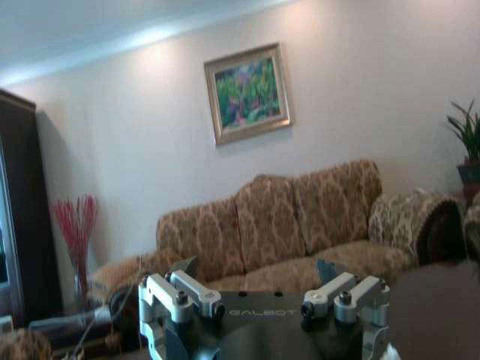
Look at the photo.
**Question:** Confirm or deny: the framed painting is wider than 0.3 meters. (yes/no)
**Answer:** Yes.

